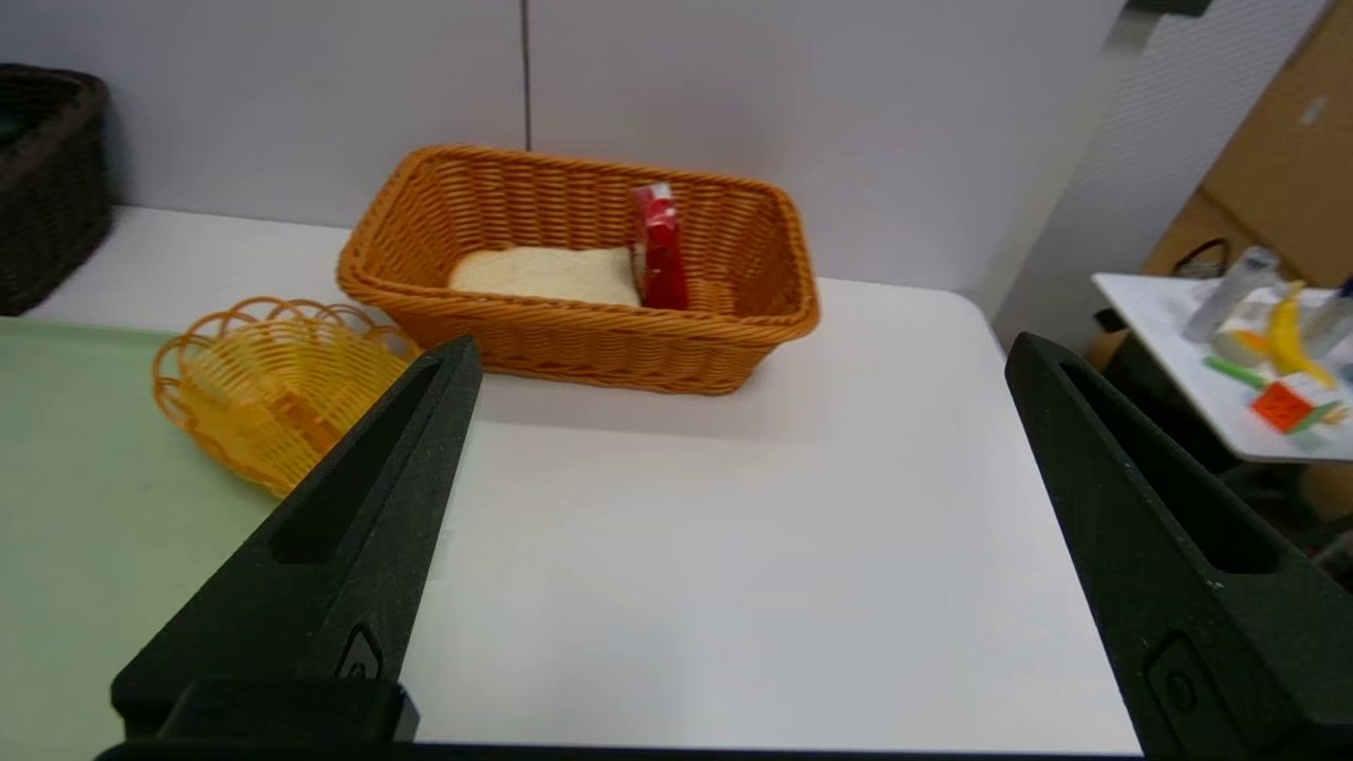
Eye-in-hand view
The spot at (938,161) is 12.1 centimetres above the table.
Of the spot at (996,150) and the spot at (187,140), the spot at (996,150) is higher.
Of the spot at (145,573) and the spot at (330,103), the spot at (330,103) is higher.
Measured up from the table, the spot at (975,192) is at 9.9 centimetres.
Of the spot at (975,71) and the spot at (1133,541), the spot at (975,71) is lower.
